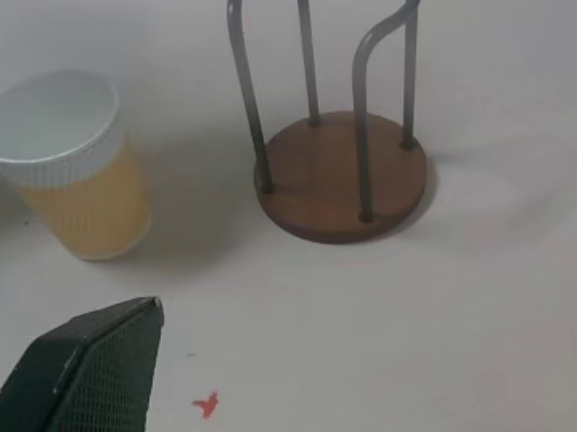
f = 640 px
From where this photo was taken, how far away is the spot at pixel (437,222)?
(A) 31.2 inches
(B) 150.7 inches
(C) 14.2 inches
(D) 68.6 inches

(C) 14.2 inches

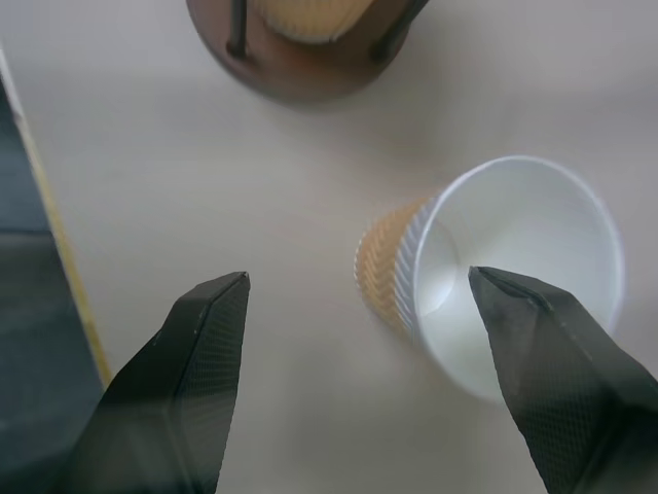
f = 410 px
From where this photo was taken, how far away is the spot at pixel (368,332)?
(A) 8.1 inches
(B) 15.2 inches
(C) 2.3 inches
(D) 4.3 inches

(A) 8.1 inches

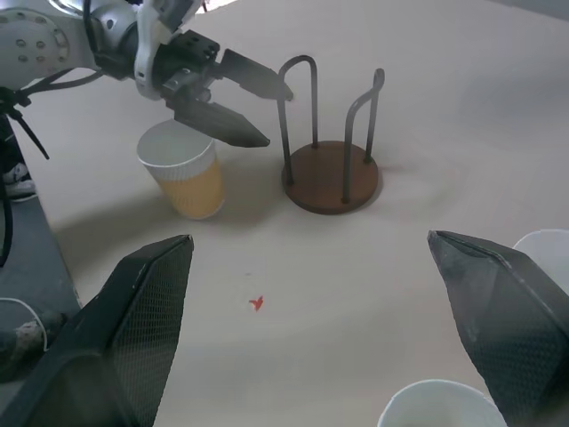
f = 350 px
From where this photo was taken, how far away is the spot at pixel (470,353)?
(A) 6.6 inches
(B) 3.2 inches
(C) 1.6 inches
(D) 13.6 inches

(B) 3.2 inches

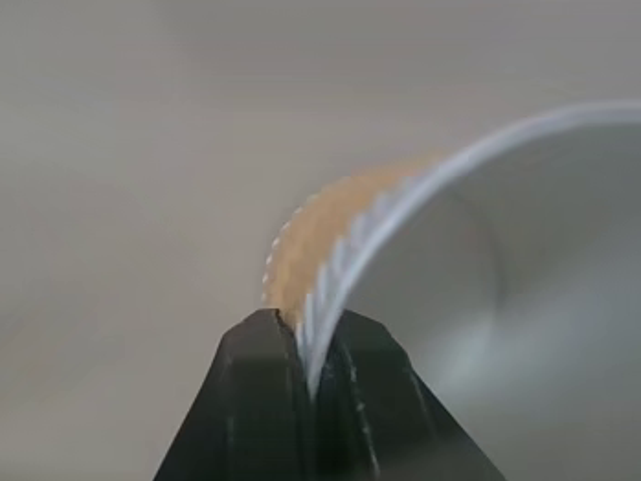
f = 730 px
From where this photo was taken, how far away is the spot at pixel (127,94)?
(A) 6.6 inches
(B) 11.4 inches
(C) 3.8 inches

(A) 6.6 inches

